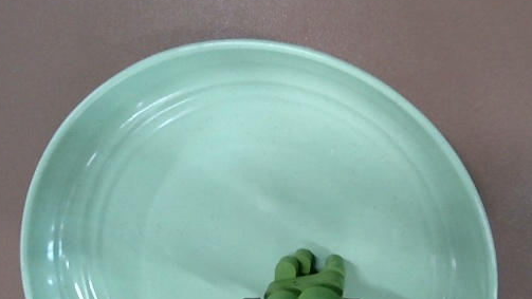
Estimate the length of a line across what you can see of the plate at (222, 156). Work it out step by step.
Physical size ≈ 18.4 cm
Opposite edges: (24, 216), (479, 198)
Size in the image = √((479 − 24)² + (216 − 198)²) = 455 px
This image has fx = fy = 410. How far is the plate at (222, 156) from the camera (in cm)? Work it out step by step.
Depth = focal length × physical size ÷ size in the image = 410 × 18.4 ÷ 455 = 16.6 cm
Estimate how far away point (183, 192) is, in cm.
18.8
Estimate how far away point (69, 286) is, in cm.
18.8
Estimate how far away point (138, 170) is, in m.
0.185
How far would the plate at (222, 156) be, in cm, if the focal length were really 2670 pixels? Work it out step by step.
Depth = focal length × physical size ÷ size in the image = 2670 × 18.4 ÷ 455 = 108.0 cm
